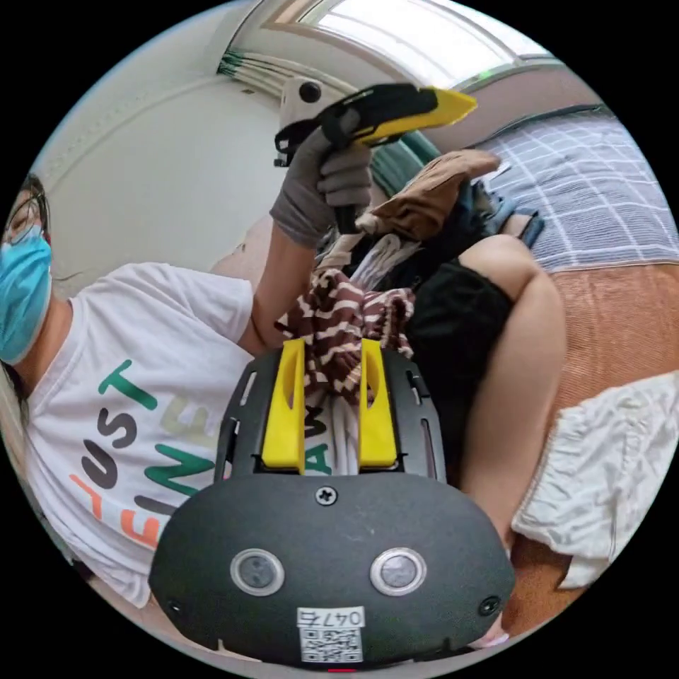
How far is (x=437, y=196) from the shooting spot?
28.5 cm
